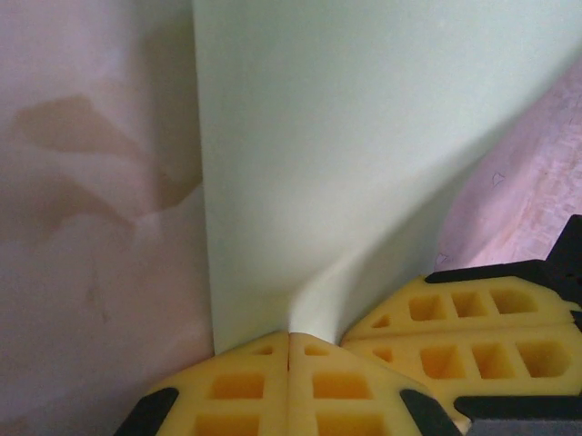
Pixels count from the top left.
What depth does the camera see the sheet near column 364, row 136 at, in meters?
About 0.087 meters from the camera.
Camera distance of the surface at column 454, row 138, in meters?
Maybe 0.121 meters.
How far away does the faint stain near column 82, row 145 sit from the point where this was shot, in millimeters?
The faint stain near column 82, row 145 sits about 48 millimeters away.
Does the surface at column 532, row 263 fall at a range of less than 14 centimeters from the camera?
Yes
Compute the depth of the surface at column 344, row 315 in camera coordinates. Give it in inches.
It's roughly 4.3 inches from the lens.
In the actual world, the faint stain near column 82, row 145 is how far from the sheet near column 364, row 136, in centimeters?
Just about 6.2 centimeters.
